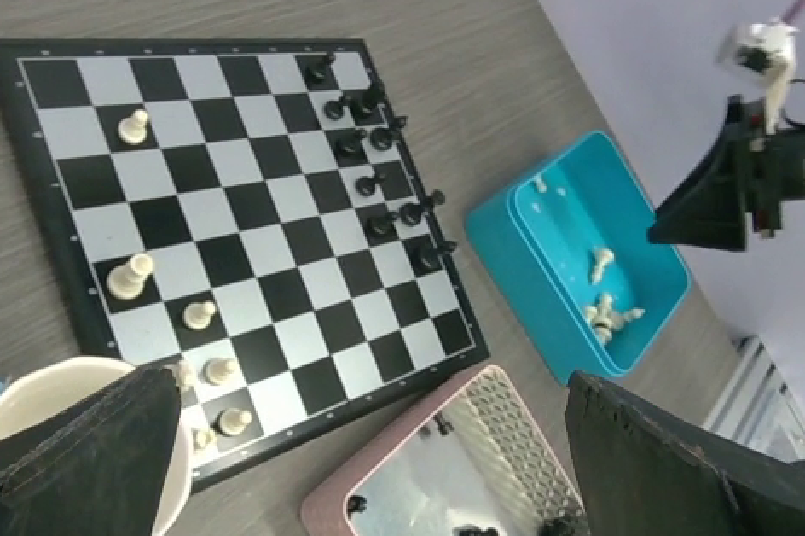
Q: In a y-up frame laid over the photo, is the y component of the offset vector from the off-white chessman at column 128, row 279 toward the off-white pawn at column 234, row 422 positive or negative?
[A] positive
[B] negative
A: [B]
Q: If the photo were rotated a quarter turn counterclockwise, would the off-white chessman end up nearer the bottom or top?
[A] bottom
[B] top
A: [A]
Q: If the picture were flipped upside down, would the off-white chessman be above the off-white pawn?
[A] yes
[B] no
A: [B]
